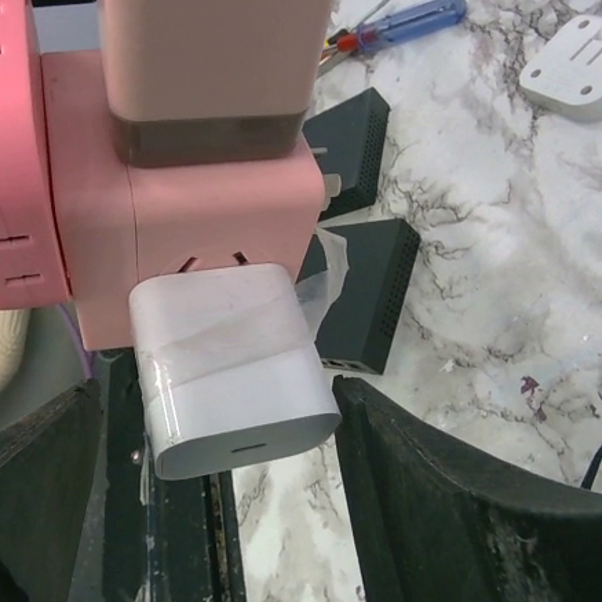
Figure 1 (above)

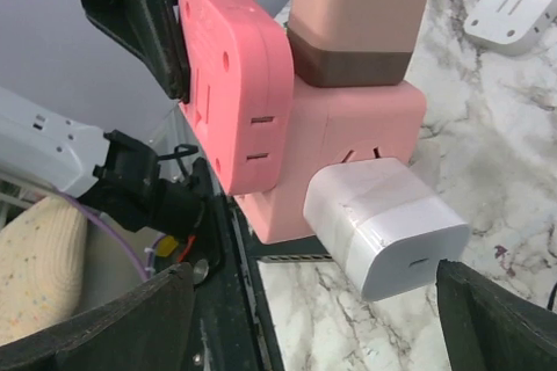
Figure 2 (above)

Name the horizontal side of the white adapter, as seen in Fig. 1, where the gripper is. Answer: left
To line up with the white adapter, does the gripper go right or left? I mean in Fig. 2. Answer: right
